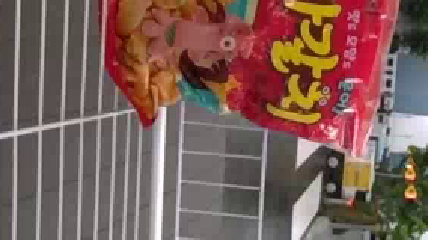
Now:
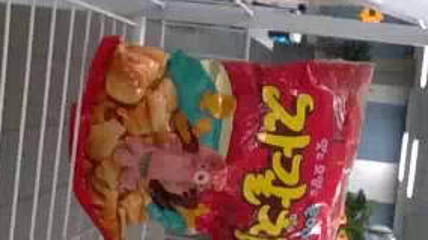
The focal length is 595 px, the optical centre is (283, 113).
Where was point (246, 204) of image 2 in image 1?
[275, 73]
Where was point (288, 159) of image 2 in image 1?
[318, 27]
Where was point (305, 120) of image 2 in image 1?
out of view
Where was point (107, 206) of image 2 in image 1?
[139, 81]
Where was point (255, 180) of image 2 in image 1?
[283, 47]
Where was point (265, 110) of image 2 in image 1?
out of view
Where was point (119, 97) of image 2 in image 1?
out of view
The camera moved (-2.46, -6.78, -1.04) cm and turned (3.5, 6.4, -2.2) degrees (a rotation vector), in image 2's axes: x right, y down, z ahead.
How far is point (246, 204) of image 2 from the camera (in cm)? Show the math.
Same point in image 1: (275, 73)
Lens distortion: small
Corrected for the turn = (275, 73) rotated by (-3.5, -6.4, 2.2) degrees = (209, 108)
Disparity in y = 108 − 204 = -96 px
Pixels from centre = 108 − 113 = -5 px
Depth = (focal length × move down − pixels from centre × move ahead) / disparity = (595 × (-6.78) − (-5) × (-1.04)) / (-96) = (-4034.1 − 5.2) / (-96) = -4039.3 / (-96) = 42.1 cm
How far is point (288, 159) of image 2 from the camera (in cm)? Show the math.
Same point in image 1: (318, 27)
Lens distortion: small
Corrected for the turn = (318, 27) rotated by (-3.5, -6.4, 2.2) degrees = (254, 64)
Disparity in y = 64 − 159 = -95 px
Pixels from centre = 64 − 113 = -49 px
Depth = (focal length × move down − pixels from centre × move ahead) / disparity = (595 × (-6.78) − (-49) × (-1.04)) / (-95) = (-4034.1 − 50.96) / (-95) = -4085.06 / (-95) = 43.0 cm
